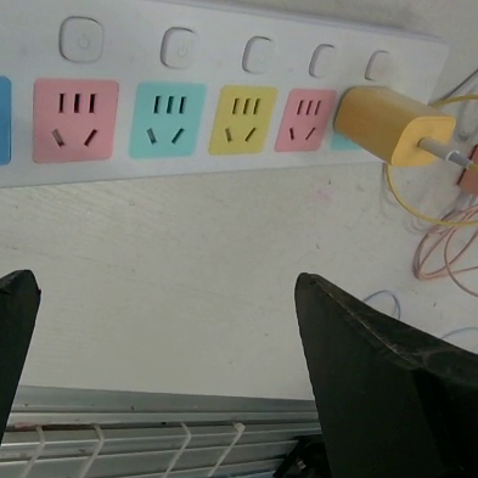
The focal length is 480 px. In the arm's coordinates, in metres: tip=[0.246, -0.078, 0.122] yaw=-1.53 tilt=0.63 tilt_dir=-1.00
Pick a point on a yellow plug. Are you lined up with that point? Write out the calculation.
Yellow plug: at (392, 127)
Spot straight below the gripper: (75, 186)
Gap right in the picture: about 0.147 m
Gap up in the picture: about 0.009 m
Picture right, in the arm's axes = (cos(yaw), sin(yaw)) = (cos(-1.53), sin(-1.53)) = (0.041, -0.999)
Picture up, in the arm's axes = (-sin(yaw), cos(yaw)) = (0.999, 0.041)
Move = gap right * picture right + gap up * picture up = 0.147 * (0.041, -0.999) + 0.009 * (0.999, 0.041) = (0.015, -0.146) m
Target = tip + move = (0.246, -0.078) + (0.015, -0.146) = (0.261, -0.224) m
Distance to move = sqrt(0.015^2 + (-0.146)^2) = 0.147 m
Lined up (within 0.02 m)? 0.147 >= 0.02, so no
